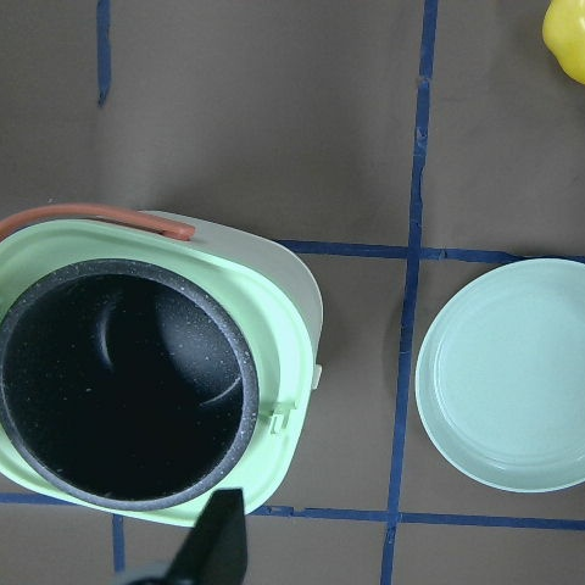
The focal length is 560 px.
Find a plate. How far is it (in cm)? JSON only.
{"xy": [538, 372], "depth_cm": 47.0}
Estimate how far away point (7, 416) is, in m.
0.29
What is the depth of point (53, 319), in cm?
32.5
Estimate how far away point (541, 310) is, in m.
0.46
